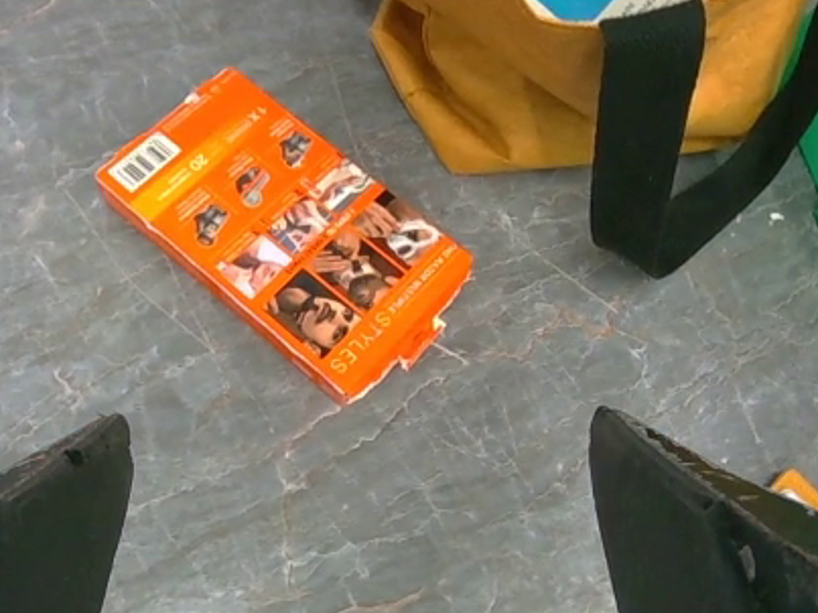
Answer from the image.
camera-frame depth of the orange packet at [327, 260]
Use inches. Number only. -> 15.7
